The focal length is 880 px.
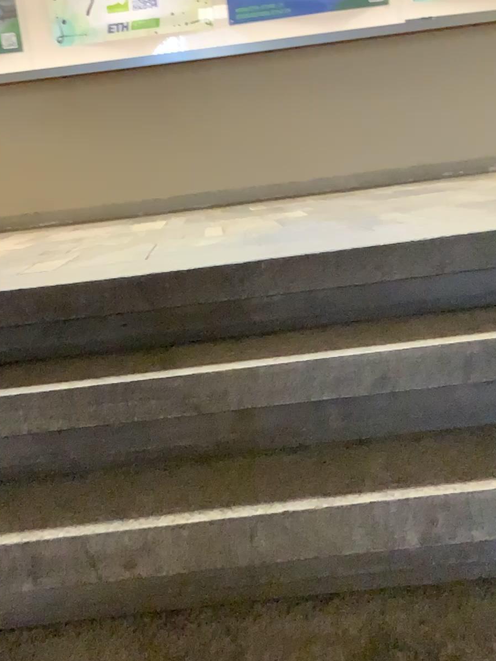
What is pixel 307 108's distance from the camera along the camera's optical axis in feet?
15.9

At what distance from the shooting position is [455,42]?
4833 millimetres

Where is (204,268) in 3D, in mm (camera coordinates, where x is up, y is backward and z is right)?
(130, -1871, -93)

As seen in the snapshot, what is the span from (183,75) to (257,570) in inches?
152

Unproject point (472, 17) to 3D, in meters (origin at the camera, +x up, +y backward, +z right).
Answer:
(1.60, -4.67, 1.15)

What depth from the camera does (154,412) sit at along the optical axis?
62.4 inches

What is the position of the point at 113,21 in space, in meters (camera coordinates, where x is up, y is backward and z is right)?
(1.61, -4.68, -0.71)

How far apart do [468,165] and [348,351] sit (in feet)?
11.7

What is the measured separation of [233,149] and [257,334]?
322 cm

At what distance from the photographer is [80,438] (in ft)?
5.23

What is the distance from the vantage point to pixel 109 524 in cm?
134

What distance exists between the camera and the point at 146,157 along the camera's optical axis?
192 inches

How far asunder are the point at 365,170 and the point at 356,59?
0.58 meters

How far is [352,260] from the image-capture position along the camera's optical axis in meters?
1.89

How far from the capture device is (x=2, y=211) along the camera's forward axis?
4.87 m

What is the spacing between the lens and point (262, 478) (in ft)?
4.82

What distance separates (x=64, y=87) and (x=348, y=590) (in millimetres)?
3987

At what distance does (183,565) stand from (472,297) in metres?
0.88
